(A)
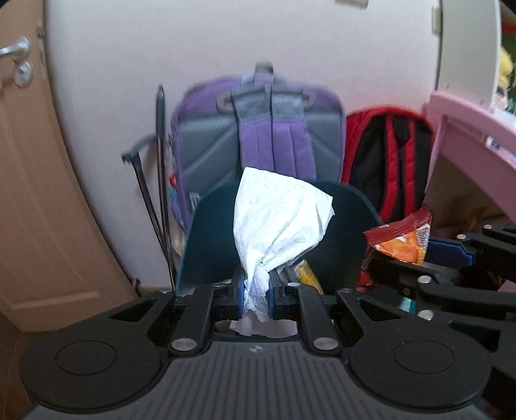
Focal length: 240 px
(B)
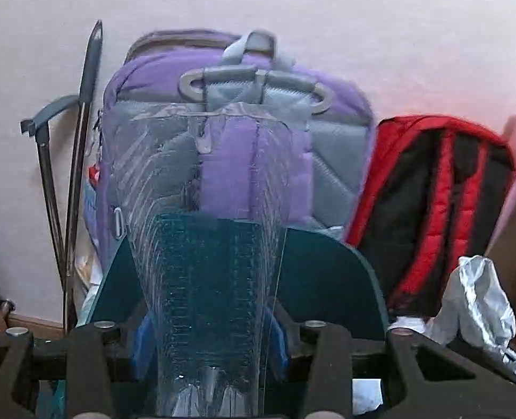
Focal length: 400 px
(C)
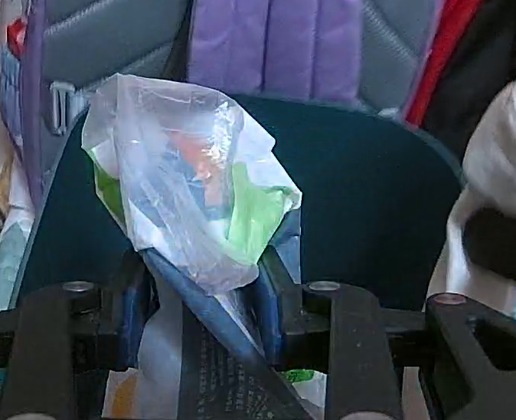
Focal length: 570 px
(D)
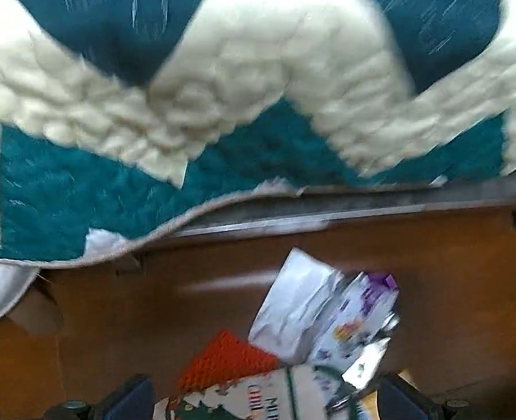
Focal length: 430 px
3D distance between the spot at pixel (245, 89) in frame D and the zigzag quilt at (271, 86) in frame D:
1.2 cm
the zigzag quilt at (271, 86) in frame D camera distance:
20.2 cm
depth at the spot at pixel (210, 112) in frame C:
13.4 cm
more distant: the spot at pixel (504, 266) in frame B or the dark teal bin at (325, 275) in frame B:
The spot at pixel (504, 266) in frame B
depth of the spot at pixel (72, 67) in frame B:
51.1 cm
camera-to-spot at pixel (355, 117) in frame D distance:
23.1 cm
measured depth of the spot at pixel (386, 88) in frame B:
56.1 cm
